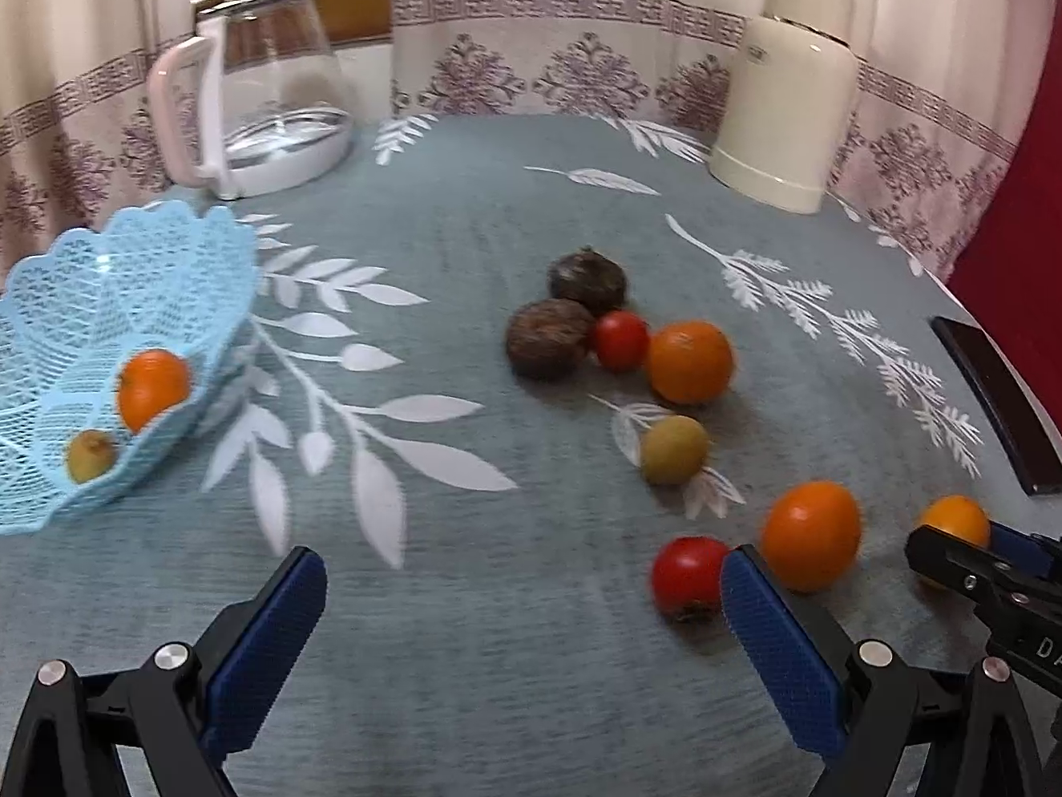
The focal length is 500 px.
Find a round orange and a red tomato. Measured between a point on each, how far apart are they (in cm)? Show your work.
Round orange: at (691, 357), depth ~ 19.4 cm
Red tomato: at (619, 335), depth ~ 21.4 cm
Difference in the image plane ~ 2.9 cm
Depth difference = 21.4 - 19.4 = 2.0 cm
Total distance = sqrt(difference in the image plane**2 + depth difference**2) = sqrt(2.9**2 + 2.0**2) = 3.5 cm
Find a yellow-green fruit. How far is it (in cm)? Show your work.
Pixel: (673, 447)
Edge pixels: (674, 415), (674, 484)
Size in pixels = 484 - 415 = 69 px
Physical size ~ 2.6 cm
Distance from the camera = focal length * physical size / size in pixels = 500 * 2.6 / 69 = 18.8 cm
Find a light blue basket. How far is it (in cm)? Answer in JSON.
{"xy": [134, 281], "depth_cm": 22.6}
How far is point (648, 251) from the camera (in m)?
0.300
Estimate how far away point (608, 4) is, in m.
0.438
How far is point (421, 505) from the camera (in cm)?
17.4
